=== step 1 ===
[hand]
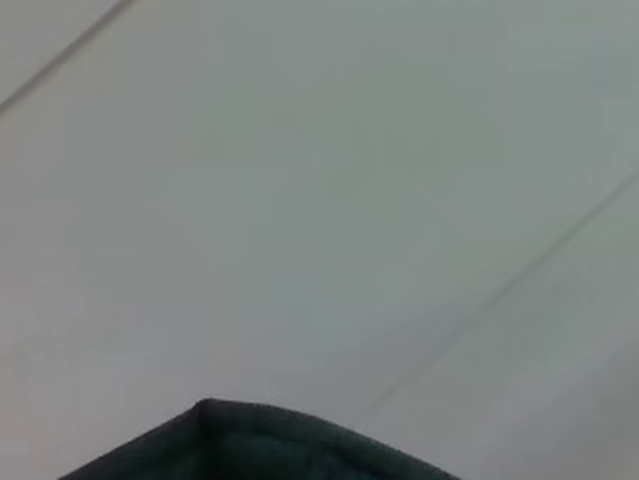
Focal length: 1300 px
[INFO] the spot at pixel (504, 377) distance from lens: 82 cm.
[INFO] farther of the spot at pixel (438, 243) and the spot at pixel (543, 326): The spot at pixel (543, 326).
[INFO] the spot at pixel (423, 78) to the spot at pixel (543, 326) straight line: 29 cm.
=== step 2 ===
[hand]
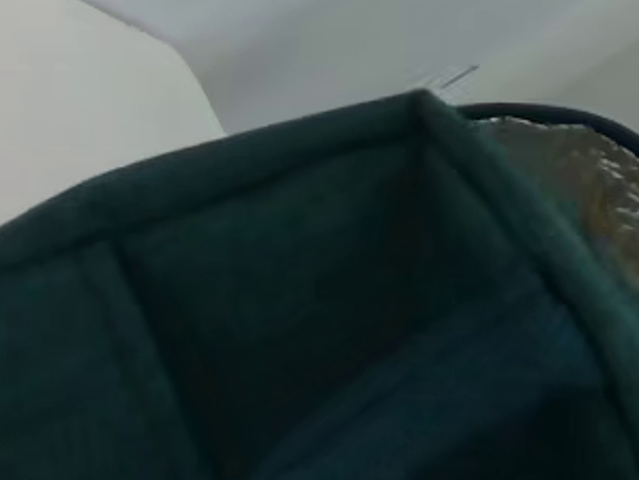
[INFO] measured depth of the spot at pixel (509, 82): 135 cm.
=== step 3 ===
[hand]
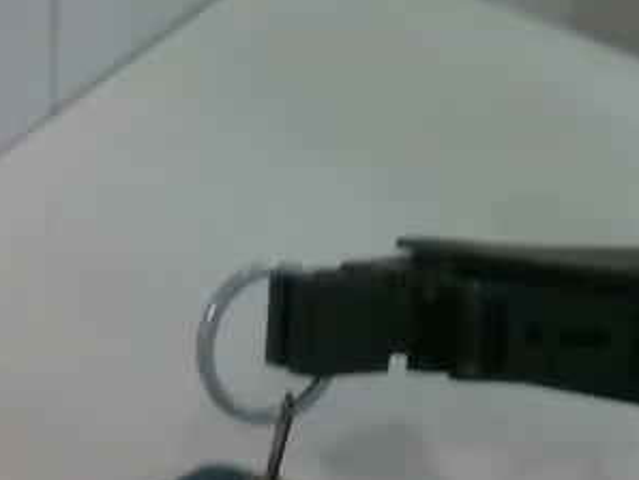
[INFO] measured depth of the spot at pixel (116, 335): 56 cm.
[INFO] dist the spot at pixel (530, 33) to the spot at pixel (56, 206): 33 cm.
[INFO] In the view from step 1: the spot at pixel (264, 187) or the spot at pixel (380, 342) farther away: The spot at pixel (380, 342).
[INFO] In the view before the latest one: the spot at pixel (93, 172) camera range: 62 cm.
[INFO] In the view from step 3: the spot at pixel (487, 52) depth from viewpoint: 76 cm.
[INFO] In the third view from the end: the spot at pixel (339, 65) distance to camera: 51 cm.
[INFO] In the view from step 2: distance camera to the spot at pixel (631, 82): 141 cm.
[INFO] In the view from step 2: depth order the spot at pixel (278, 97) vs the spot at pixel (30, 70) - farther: The spot at pixel (278, 97).
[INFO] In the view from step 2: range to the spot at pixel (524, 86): 140 cm.
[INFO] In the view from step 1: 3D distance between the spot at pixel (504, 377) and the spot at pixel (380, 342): 15 cm.
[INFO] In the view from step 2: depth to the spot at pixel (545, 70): 138 cm.
